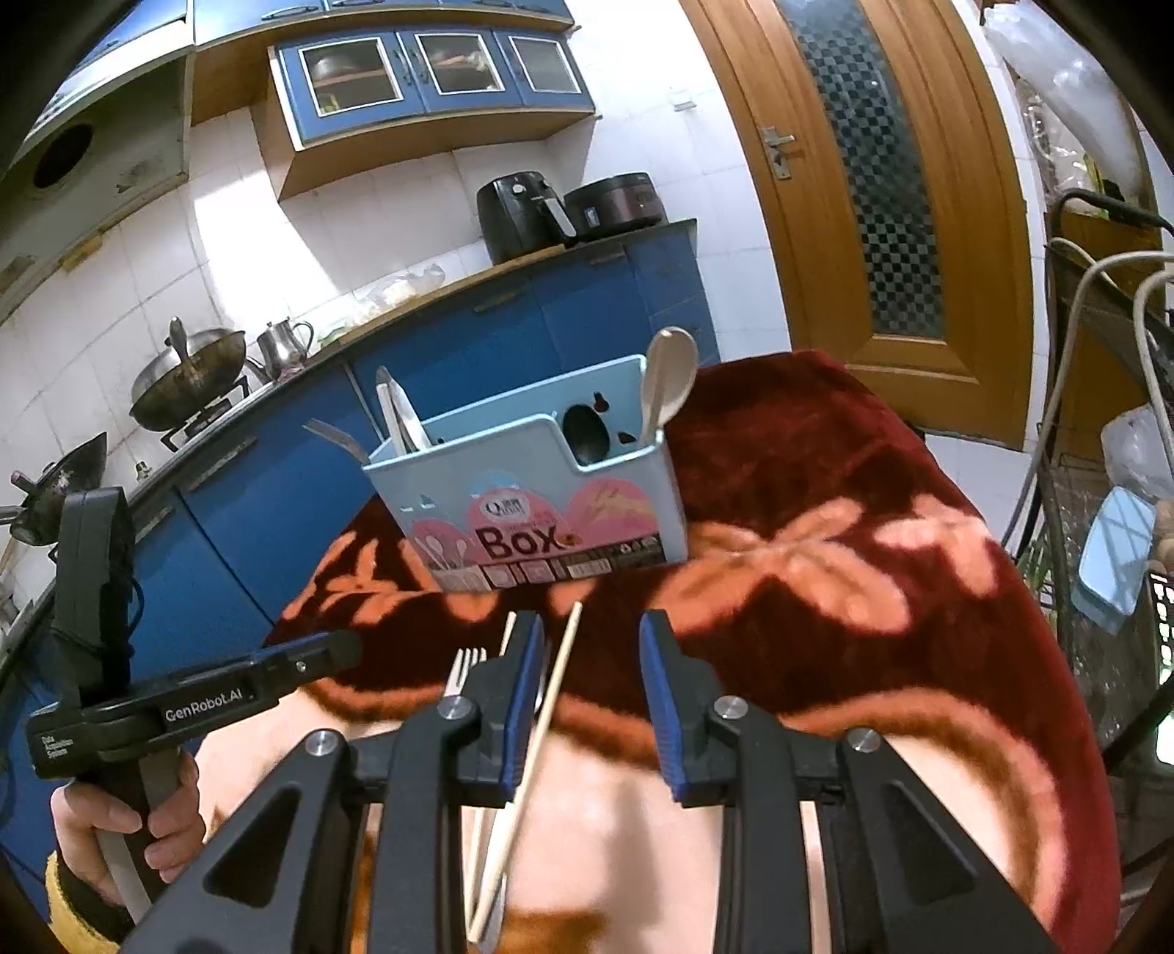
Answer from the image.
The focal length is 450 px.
**Question:** Give me the width of the blue utensil holder at [499, 508], please. I need it in m. Number only.
**Answer:** 0.127

**Question:** Camera-wise, the blue utensil holder at [499, 508] or the slim pale wooden chopstick at [495, 866], which is closer?
**Answer:** slim pale wooden chopstick

